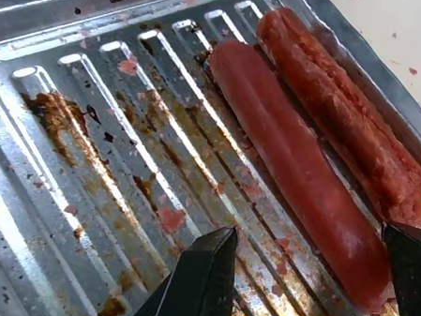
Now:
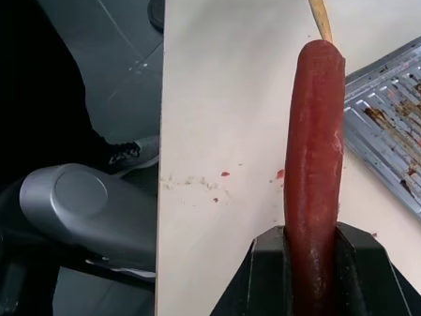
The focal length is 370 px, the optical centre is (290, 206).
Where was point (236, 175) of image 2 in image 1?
out of view
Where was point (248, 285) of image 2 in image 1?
on the gripper
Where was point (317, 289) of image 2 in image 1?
moved
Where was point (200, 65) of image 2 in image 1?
out of view
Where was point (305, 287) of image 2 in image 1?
moved
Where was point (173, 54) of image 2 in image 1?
out of view
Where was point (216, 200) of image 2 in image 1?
out of view
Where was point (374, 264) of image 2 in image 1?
on the gripper
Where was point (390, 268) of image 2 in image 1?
on the gripper
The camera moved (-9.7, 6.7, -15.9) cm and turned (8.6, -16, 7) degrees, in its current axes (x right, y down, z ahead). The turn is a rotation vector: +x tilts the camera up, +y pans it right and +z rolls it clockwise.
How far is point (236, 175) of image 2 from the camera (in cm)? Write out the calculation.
Same point in image 1: out of view, so can't triangulate
Depth ~ 26.8 cm
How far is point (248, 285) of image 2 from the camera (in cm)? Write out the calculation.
Same point in image 1: it moves with the camera, so can't triangulate
Depth ~ 7.0 cm
